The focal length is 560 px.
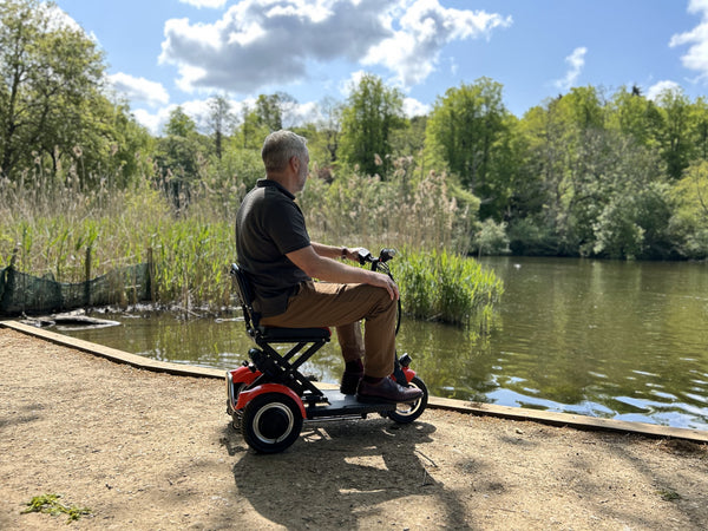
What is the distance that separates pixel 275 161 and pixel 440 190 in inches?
283

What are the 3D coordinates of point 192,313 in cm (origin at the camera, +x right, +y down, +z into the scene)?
(-241, 71, 843)

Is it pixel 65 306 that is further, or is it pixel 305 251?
pixel 65 306

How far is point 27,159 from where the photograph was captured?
25.4 meters

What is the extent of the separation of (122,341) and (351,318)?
15.0 ft

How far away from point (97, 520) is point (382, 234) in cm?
777

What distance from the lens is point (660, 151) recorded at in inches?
1809

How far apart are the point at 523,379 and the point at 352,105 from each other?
4552 cm

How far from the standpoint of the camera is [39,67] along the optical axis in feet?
86.2

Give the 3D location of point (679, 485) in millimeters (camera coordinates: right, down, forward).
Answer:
(1555, 1053, 2697)

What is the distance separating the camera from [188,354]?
6195 millimetres

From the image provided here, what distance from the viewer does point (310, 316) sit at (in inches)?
115

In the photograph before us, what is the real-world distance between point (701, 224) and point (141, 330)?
3641cm

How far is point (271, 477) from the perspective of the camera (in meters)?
2.62

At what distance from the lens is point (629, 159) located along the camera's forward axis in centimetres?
4056

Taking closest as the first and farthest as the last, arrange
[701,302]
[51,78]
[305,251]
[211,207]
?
[305,251] < [211,207] < [701,302] < [51,78]

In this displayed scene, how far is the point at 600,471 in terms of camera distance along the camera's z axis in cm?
285

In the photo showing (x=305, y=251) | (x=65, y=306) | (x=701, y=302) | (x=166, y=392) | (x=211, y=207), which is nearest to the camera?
(x=305, y=251)

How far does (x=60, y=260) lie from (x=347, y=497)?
7.50 m

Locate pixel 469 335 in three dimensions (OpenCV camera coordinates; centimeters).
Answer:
(165, 101, 809)

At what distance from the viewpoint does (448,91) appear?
158ft

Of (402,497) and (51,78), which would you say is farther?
(51,78)
